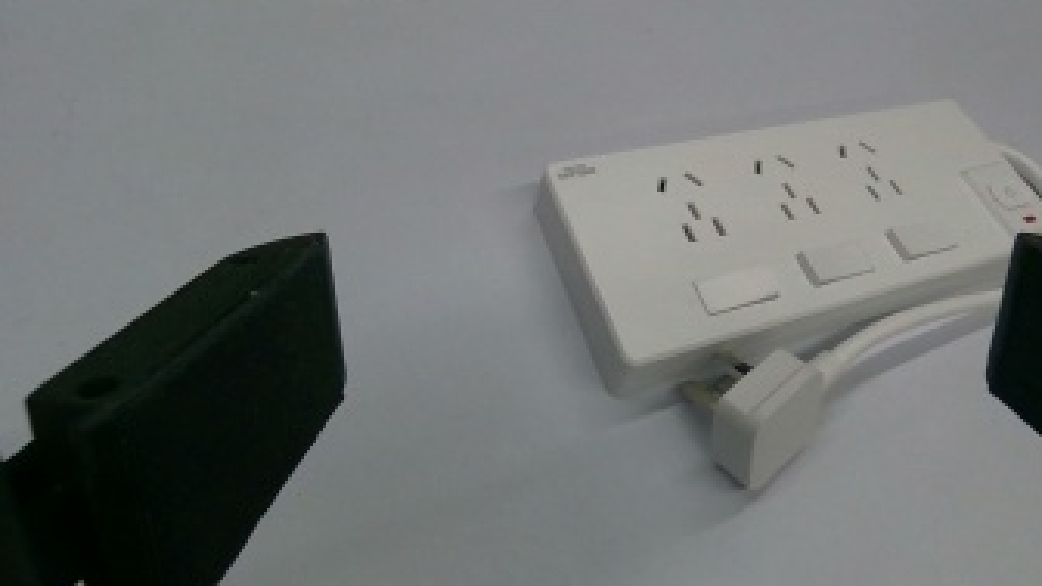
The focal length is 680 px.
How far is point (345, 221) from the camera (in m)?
0.25
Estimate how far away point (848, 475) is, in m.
0.23
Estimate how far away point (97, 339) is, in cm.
20.8
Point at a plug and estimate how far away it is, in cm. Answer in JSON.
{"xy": [764, 401], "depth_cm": 20.3}
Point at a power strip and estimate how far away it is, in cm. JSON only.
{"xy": [742, 243], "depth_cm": 24.9}
